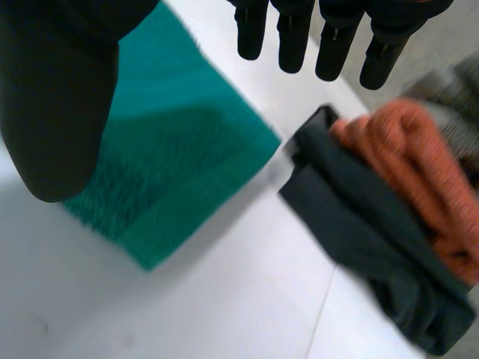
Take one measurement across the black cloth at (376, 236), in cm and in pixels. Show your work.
Actual size ≈ 7.1 cm
Edge pixels: (345, 266), (408, 207)
Apparent size = √((408 − 345)² + (266 − 207)²) = 86 px
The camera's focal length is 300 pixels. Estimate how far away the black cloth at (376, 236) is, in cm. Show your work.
Depth = focal length × actual size / apparent size = 300 × 7.1 / 86 = 24.8 cm
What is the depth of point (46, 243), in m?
0.123
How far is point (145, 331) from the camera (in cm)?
13.0
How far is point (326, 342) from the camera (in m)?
0.198
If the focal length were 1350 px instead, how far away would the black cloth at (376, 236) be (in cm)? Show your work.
Depth = focal length × actual size / apparent size = 1350 × 7.1 / 86 = 111.5 cm
